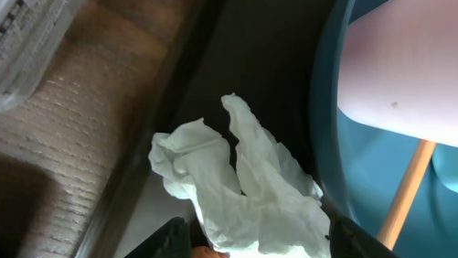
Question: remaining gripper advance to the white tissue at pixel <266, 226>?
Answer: 12 mm

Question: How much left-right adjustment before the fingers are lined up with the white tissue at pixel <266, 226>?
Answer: Right 4 mm

